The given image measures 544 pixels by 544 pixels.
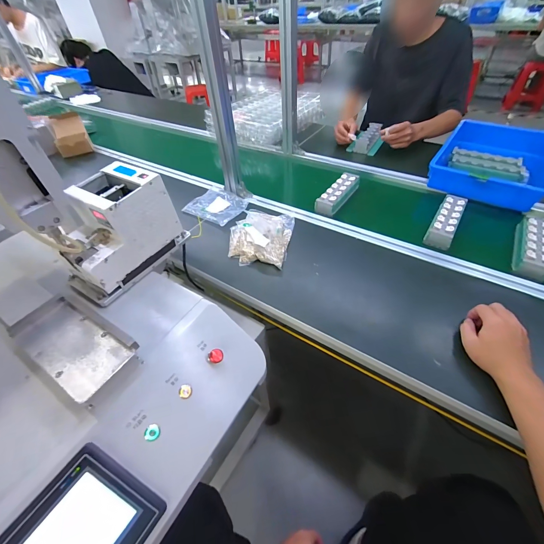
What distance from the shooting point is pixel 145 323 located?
19.21 inches

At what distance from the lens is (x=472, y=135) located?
1076 mm

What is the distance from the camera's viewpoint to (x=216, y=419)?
1.477 ft

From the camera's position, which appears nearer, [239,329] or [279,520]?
[239,329]

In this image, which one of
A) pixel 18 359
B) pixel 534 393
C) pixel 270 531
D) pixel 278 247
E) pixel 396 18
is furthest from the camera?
pixel 396 18

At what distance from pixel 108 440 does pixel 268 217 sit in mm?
596

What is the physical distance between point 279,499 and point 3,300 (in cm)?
106.9

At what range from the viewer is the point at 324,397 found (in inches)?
45.11

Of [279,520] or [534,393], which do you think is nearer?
[534,393]

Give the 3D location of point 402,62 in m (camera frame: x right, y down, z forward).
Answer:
(0.592, -0.950, 1.233)

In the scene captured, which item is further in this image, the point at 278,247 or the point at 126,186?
the point at 278,247

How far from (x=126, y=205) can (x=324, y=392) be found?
1.03 meters

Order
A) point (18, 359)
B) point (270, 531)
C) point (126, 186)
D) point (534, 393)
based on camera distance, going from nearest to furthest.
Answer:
point (534, 393), point (18, 359), point (126, 186), point (270, 531)

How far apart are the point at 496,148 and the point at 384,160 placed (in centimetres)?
41.3

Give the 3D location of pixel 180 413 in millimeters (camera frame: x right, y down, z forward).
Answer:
(-145, 226, 434)

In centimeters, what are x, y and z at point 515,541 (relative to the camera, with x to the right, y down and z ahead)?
(44.4, 49.1, 49.7)

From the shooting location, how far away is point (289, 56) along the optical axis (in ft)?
2.93

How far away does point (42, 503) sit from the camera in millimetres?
332

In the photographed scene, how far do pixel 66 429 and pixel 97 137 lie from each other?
5.553 ft

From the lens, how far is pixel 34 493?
0.34 meters

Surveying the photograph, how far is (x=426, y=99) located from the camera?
1255mm

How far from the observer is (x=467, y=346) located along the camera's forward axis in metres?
0.48

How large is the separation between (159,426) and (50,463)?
134 mm
